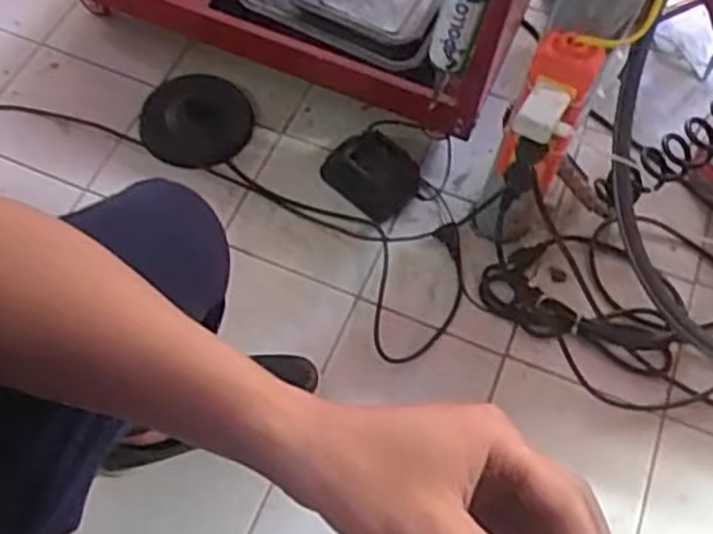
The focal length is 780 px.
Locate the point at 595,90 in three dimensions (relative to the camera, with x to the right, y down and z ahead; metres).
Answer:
(0.239, -0.176, 0.787)

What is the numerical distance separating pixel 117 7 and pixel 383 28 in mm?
363

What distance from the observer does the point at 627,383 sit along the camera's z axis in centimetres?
95.5

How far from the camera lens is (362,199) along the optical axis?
101.6 centimetres

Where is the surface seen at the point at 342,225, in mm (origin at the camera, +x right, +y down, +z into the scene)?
(-18, -54, 1018)

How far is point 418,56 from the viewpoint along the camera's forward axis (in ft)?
3.293

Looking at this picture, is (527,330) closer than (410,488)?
No

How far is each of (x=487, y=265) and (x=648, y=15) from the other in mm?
414

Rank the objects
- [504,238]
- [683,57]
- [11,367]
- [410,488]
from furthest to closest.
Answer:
[683,57] > [504,238] > [11,367] > [410,488]

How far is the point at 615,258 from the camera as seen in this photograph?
3.385ft

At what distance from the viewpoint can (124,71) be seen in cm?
109.7

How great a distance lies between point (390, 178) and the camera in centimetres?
99.9

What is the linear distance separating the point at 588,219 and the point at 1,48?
838 mm

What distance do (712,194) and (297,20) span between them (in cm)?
60.0

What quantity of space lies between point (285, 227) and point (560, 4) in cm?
45.3

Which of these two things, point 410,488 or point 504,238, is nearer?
point 410,488

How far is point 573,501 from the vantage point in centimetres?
30.5

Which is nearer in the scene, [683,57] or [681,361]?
[681,361]

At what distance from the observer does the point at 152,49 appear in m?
1.099

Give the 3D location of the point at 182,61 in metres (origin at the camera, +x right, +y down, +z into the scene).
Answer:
(-0.241, -0.286, 1.086)

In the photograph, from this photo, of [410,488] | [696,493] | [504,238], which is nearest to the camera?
[410,488]

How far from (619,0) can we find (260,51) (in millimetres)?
499

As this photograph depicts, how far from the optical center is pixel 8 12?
1100 millimetres
